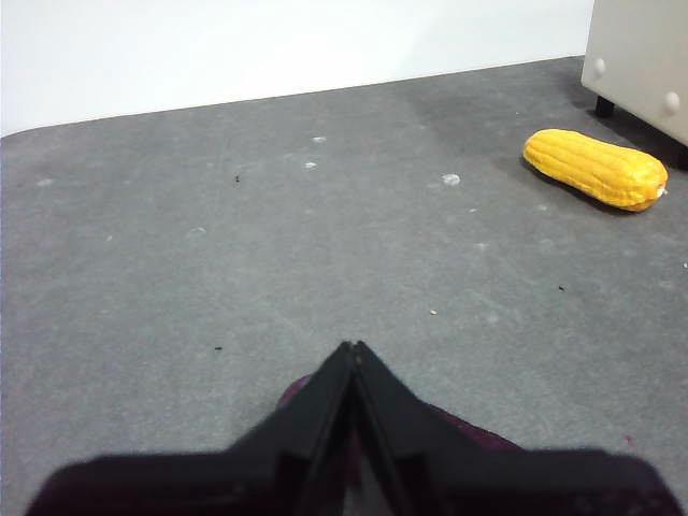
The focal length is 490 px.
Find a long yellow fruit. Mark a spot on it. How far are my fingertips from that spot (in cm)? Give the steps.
Where the fingertips would meet: pixel (356, 376), depth ≈ 12.3 cm
Long yellow fruit: pixel (621, 176), depth ≈ 36.1 cm
Ahead = object depth − fingertip depth = 36.1 − 12.3 = 23.8 cm
Right of the fingertips ≈ 19.7 cm
Down from the fingertips ≈ -9.0 cm
Total distance = √(ahead² + right² + down²) = √(23.8² + 19.7² + (-9.0)²) = 32.2 cm
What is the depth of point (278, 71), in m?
0.701
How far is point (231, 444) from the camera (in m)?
0.240
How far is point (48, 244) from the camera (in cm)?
41.8
